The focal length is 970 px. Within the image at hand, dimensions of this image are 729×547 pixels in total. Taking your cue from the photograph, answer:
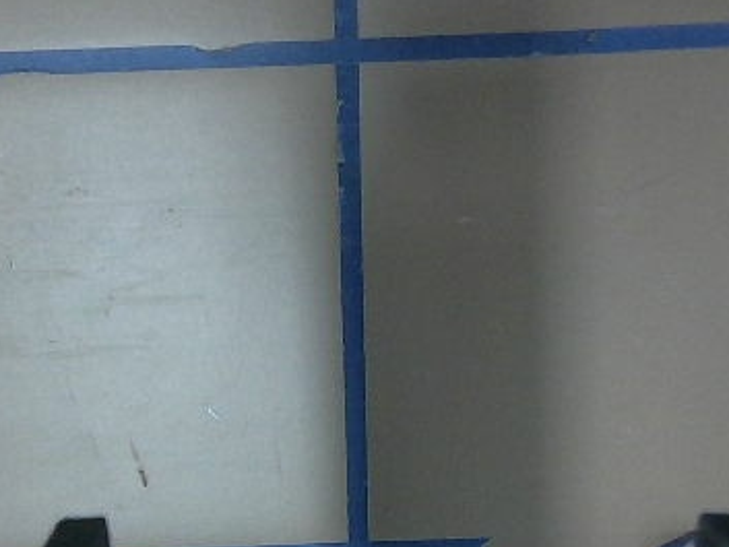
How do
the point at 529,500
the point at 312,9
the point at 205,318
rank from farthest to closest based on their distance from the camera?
the point at 529,500 → the point at 205,318 → the point at 312,9

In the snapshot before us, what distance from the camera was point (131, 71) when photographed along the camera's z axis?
40.1 centimetres

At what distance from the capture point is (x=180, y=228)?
16.58 inches

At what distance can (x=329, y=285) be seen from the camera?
0.432m

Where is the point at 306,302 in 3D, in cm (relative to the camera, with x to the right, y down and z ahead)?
(-2.6, 1.3, 43.4)

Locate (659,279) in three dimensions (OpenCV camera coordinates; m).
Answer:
(0.132, 0.003, 0.438)

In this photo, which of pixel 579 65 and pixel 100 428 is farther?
pixel 100 428

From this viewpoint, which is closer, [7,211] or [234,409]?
[7,211]

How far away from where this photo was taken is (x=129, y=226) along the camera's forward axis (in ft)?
1.377

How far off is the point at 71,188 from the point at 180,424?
11.9cm

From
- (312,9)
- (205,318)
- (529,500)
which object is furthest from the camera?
(529,500)

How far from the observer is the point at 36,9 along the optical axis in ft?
1.288

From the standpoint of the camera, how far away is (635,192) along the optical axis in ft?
1.400

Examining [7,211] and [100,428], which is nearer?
[7,211]

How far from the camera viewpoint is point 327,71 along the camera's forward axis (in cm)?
40.5

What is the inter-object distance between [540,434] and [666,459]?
0.063 m

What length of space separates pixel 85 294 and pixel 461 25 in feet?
0.656

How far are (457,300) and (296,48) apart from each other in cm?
13.1

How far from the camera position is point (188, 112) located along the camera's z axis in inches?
16.04

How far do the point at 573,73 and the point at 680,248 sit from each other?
0.093m

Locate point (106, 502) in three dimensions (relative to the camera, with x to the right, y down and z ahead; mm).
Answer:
(-124, 110, 457)

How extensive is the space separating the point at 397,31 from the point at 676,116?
0.408ft

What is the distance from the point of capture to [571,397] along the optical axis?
0.453m
